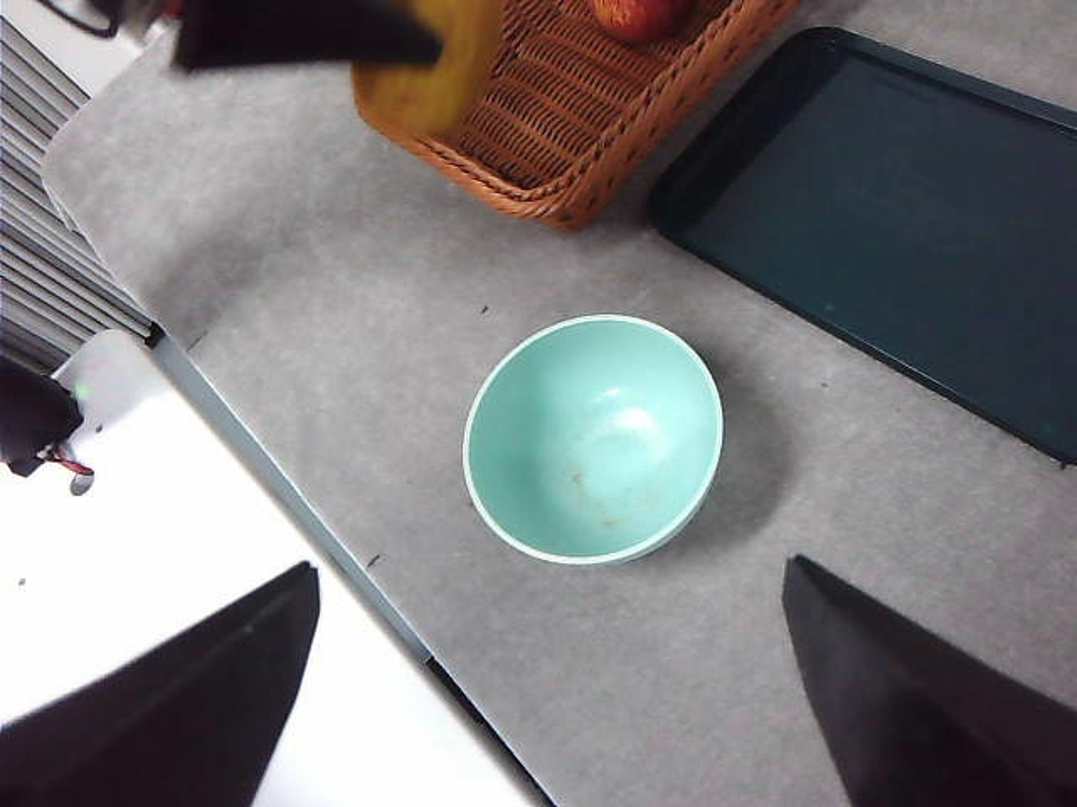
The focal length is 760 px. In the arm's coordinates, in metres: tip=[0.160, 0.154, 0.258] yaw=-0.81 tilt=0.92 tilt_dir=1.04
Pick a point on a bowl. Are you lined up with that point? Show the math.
Bowl: pixel (593, 432)
Where the gripper would land if it went straight down: (742, 731)
Offset right in the image ≈ -0.059 m
Offset up in the image ≈ 0.143 m
Image right, in the arm's axes = (cos(yaw), sin(yaw)) = (cos(-0.81), sin(-0.81)) = (0.689, -0.724)
Image up, in the arm's axes = (-sin(yaw), cos(yaw)) = (0.724, 0.689)
Move = offset right × image right + offset up × image up = -0.059 × (0.689, -0.724) + 0.143 × (0.724, 0.689) = (0.063, 0.141) m
Target = tip + move = (0.160, 0.154) + (0.063, 0.141) = (0.223, 0.295) m
Length of the move = √(0.063² + 0.141²) = 0.154 m
Lined up (within 0.02 m)? 0.154 ≥ 0.02, so no
